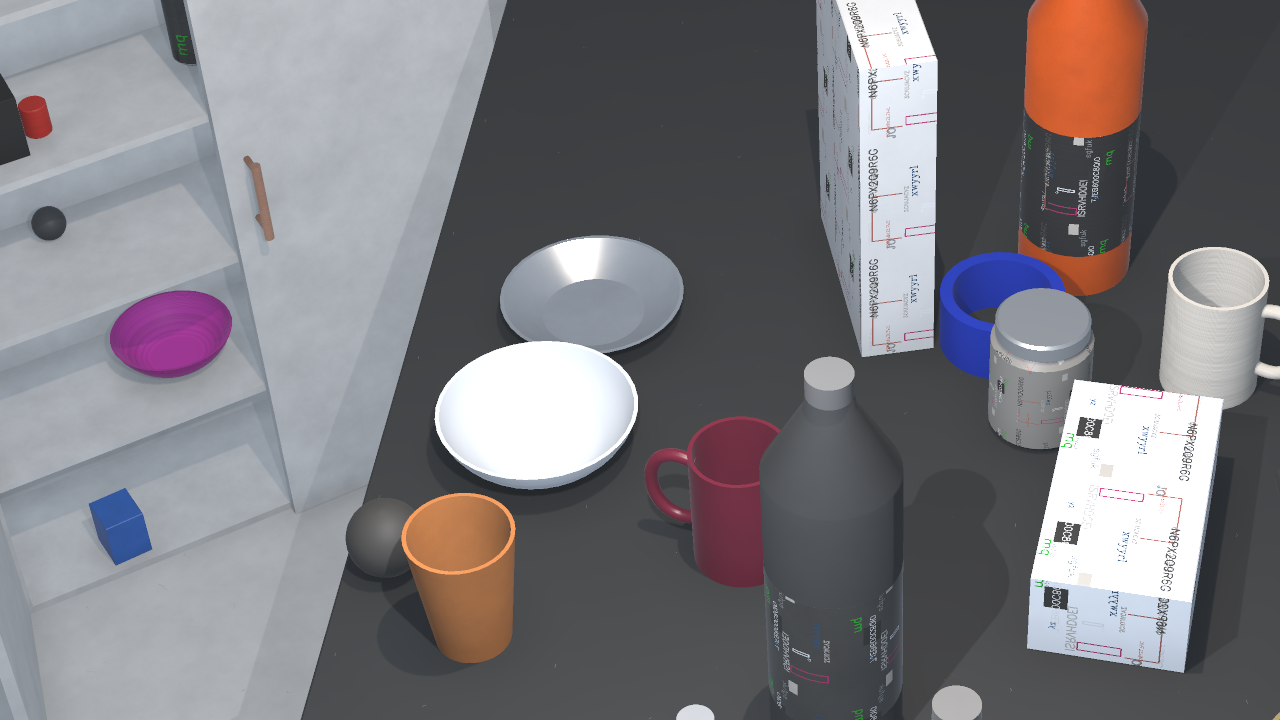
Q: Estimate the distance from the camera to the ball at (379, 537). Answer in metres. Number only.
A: 1.8
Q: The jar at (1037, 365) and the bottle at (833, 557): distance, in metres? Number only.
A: 0.4
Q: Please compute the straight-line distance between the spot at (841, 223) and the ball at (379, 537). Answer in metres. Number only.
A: 0.5
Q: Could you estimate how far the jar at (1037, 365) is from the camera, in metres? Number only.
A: 1.9
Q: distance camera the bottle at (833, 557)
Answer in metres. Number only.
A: 1.6
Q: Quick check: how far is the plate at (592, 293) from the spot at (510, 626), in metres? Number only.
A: 0.4
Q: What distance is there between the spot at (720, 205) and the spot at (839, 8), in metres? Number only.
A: 0.3
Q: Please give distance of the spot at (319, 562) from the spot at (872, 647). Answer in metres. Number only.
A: 1.6
